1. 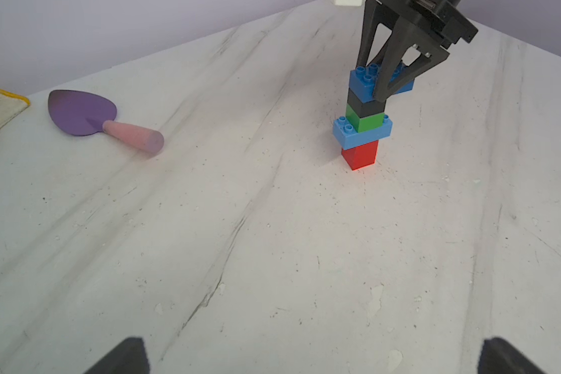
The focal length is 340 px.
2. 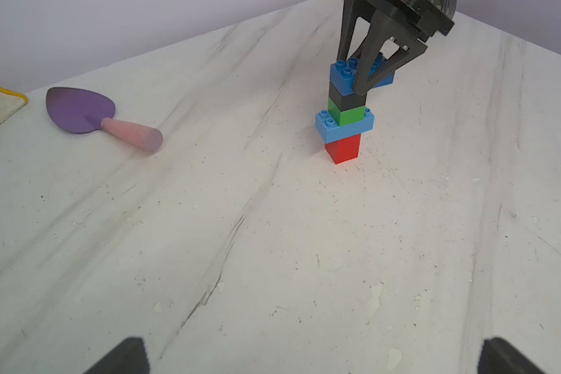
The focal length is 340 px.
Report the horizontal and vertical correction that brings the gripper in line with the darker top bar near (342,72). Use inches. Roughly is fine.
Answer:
1 inch right, then 0 inches up
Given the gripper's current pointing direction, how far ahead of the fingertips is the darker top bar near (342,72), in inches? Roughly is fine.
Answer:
12 inches
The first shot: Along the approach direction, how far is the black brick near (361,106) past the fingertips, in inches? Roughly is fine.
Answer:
11 inches
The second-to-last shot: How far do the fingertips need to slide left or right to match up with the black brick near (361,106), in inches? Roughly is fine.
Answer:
2 inches right
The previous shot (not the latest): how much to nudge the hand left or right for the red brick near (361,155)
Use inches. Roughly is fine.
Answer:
2 inches right
